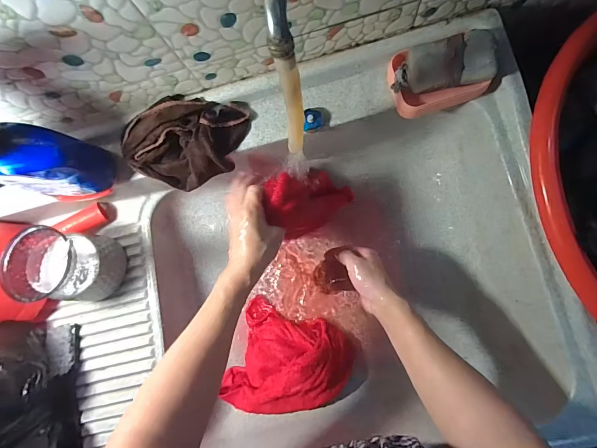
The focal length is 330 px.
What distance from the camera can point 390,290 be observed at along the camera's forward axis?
46.2 centimetres

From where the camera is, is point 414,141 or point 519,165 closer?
point 519,165

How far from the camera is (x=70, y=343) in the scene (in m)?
0.538

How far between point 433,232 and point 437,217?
1.16 inches

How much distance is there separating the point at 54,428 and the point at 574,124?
81.3 cm

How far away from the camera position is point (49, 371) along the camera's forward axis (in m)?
0.506

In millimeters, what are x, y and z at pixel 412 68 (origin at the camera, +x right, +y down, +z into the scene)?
(151, -206, 434)

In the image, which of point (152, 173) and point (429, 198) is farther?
point (429, 198)

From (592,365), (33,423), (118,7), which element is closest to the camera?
(118,7)

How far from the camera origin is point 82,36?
33.8 centimetres

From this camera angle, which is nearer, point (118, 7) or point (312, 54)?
point (118, 7)

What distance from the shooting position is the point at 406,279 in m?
0.633

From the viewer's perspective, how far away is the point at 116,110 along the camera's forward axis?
1.566ft

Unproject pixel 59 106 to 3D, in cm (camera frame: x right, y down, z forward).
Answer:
(-31.5, -15.5, 44.1)

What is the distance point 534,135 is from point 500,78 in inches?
3.63

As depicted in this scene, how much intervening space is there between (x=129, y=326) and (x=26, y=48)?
1.338ft

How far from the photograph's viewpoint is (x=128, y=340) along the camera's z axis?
54.6 centimetres

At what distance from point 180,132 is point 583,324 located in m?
0.579

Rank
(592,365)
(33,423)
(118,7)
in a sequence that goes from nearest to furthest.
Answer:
(118,7) → (592,365) → (33,423)

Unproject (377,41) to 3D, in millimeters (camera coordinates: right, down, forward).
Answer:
(110, -254, 458)

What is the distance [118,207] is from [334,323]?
0.446 m

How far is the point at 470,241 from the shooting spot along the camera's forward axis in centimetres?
58.1

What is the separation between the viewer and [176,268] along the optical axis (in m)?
0.617
